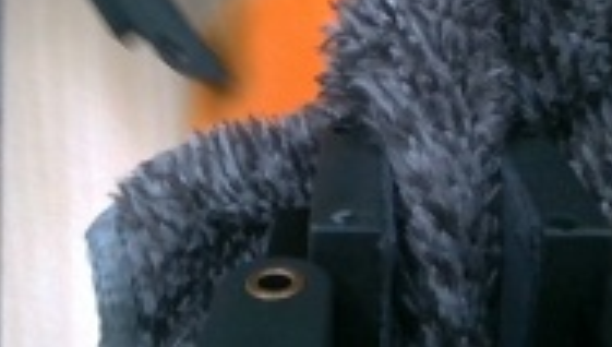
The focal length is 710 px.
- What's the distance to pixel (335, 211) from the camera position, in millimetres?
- Close to 76 mm.
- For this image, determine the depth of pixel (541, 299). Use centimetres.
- Maybe 7.3 cm.
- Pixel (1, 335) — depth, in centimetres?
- Close to 21.8 cm.
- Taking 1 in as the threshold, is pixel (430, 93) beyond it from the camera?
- yes
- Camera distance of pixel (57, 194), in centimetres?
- About 23.9 cm from the camera.
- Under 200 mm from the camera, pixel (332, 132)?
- yes
